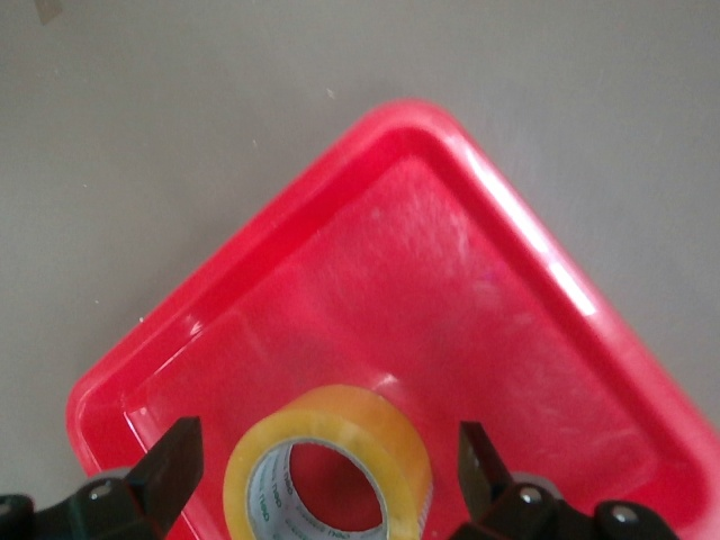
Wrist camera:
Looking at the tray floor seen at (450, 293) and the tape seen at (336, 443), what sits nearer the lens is the tape.
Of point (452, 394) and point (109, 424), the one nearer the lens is point (452, 394).
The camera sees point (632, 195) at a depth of 22.5 centimetres.
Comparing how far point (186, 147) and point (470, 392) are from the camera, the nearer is point (470, 392).
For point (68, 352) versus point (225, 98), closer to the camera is point (225, 98).
